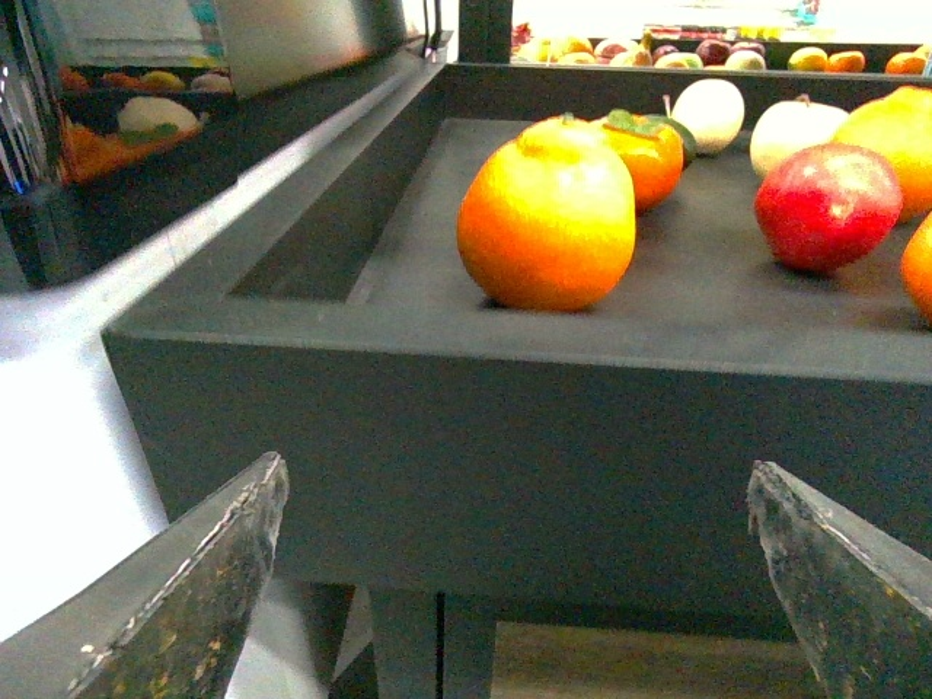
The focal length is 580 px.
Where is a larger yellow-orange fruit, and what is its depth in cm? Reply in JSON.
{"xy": [545, 224], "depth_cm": 24.9}
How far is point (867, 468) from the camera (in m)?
0.17
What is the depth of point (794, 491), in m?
0.09
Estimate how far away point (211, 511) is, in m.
0.08
